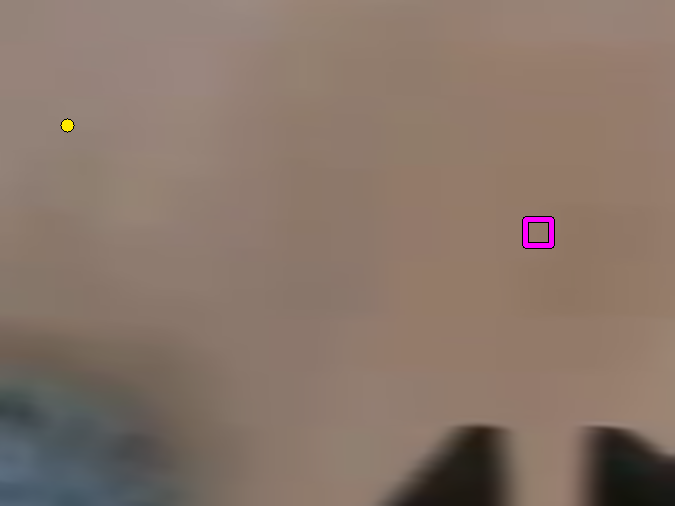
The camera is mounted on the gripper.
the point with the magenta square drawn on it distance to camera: 16.4 cm
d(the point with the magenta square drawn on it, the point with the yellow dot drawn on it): 6.9 cm
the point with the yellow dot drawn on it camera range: 15.9 cm
